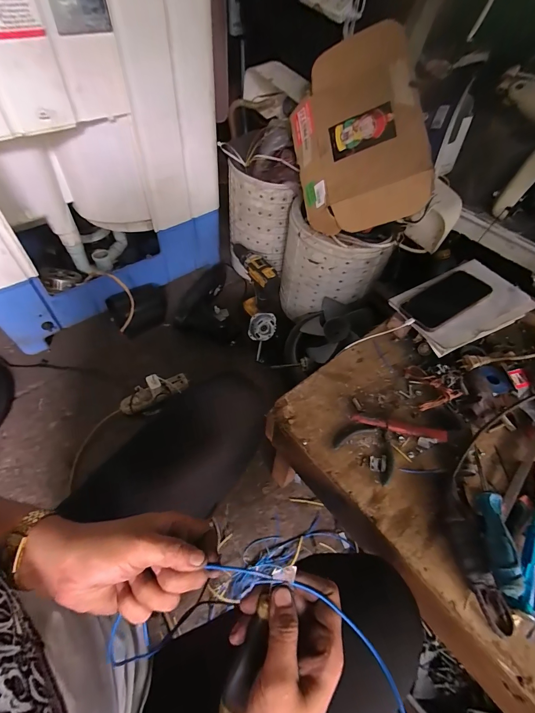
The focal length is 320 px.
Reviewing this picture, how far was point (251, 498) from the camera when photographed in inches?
29.17

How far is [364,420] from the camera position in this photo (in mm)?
489

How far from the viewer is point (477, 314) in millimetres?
579

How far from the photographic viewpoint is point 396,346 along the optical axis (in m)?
0.61

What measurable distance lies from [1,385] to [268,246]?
2.783 feet

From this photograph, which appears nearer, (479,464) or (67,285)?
(479,464)

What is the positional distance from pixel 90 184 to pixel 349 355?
0.76 meters

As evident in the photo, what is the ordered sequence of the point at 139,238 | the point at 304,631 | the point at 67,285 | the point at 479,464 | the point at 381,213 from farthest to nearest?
the point at 139,238 > the point at 67,285 > the point at 381,213 > the point at 479,464 > the point at 304,631

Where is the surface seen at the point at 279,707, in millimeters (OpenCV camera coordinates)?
(7, 220, 202)

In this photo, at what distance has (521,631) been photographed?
14.15 inches

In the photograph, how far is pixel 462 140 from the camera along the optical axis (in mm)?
723

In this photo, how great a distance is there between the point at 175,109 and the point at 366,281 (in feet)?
2.08

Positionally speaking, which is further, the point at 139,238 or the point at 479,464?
the point at 139,238

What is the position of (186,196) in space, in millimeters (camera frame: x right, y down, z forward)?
(-233, -460, 926)

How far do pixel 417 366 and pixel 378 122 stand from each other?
0.49 meters

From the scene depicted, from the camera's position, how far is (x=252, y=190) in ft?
2.86

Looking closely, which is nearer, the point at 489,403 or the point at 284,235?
the point at 489,403

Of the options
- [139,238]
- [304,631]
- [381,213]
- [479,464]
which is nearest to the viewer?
[304,631]

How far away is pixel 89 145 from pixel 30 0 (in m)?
0.25

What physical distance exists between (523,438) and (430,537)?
0.754ft

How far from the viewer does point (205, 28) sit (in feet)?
2.26

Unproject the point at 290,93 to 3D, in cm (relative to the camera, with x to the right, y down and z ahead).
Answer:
(6.0, -70.1, 85.8)

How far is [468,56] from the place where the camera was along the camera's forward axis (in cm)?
77.9
